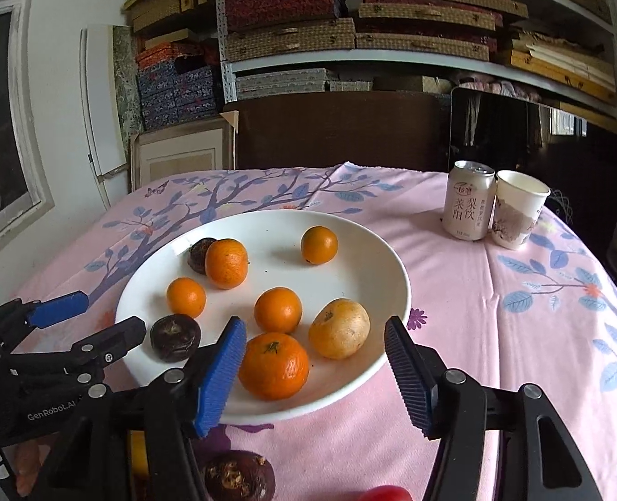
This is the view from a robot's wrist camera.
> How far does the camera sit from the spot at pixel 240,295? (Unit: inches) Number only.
10.1
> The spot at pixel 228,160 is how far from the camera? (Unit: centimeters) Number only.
110.9
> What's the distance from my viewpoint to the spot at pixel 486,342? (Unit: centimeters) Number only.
18.7
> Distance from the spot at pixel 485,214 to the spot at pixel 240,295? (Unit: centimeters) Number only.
29.2
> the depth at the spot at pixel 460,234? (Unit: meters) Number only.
0.311
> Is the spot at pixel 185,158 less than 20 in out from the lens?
nope
